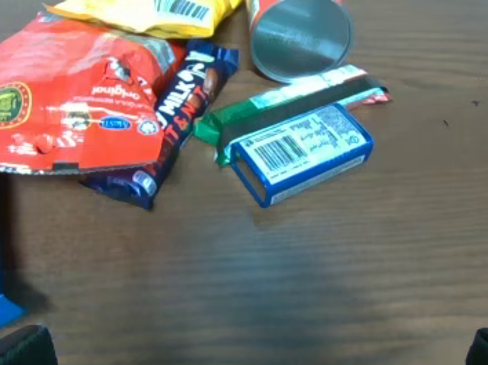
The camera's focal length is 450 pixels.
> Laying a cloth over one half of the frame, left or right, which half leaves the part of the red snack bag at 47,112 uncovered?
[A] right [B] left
A
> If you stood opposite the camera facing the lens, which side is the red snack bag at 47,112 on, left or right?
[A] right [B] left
A
